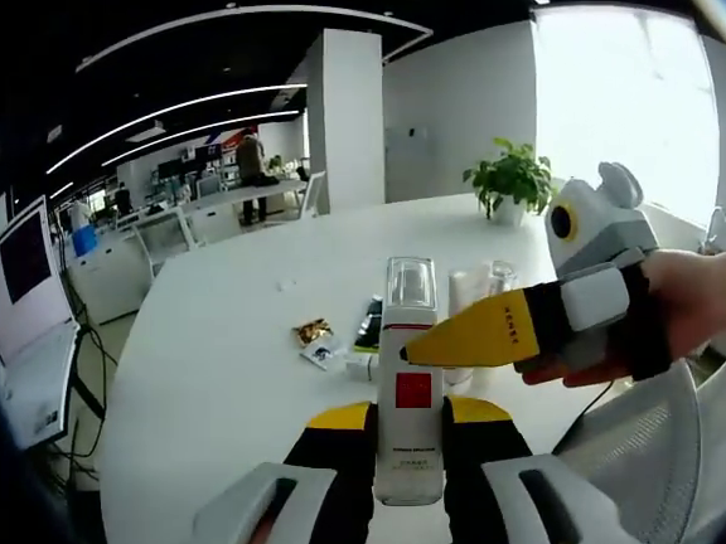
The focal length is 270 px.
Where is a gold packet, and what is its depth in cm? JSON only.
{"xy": [314, 333], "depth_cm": 44.6}
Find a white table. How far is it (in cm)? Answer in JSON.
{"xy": [216, 353], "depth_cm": 38.7}
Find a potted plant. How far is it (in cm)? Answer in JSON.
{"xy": [512, 176], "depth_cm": 88.2}
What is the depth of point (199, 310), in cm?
50.3
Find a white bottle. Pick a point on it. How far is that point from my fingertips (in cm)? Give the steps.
Where the fingertips would meet: at (392, 379), depth ≈ 12.4 cm
White bottle: at (409, 409), depth ≈ 9.8 cm
Ahead = object depth − fingertip depth = 9.8 − 12.4 = -2.6 cm
Right of the fingertips ≈ 0.7 cm
Down from the fingertips ≈ 0.3 cm
Total distance = √(ahead² + right² + down²) = √((-2.6)² + 0.7² + 0.3²) = 2.7 cm
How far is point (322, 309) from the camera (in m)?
0.514
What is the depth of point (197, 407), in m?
0.277
